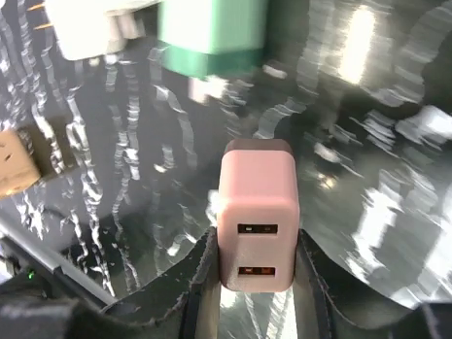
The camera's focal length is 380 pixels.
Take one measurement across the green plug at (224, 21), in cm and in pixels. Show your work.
True size ≈ 4.9 cm
Edge pixels: (159, 21), (264, 21)
Apparent size = 264 − 159 = 105 px
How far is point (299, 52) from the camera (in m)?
0.180
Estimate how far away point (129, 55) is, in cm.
24.9
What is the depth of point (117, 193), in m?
0.328
